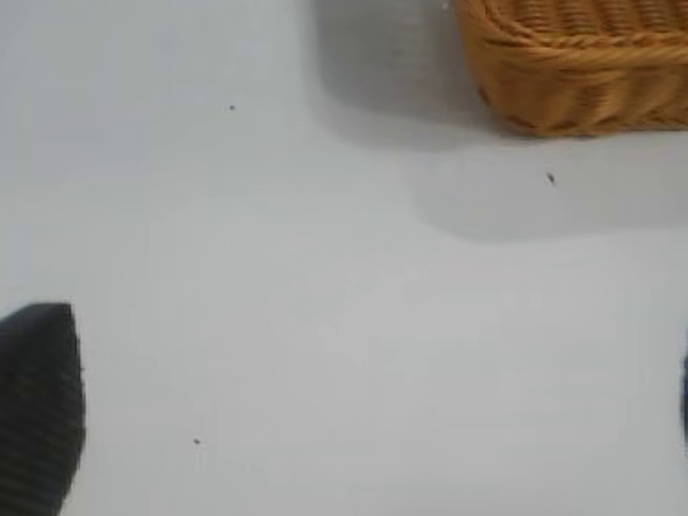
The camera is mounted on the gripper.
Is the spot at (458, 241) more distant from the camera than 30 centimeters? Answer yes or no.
yes
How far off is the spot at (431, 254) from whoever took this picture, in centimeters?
roughly 43.6 centimeters
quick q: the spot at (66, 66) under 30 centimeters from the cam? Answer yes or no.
no
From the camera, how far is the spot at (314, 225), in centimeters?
roughly 44.4 centimeters
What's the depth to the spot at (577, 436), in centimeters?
roughly 38.9 centimeters
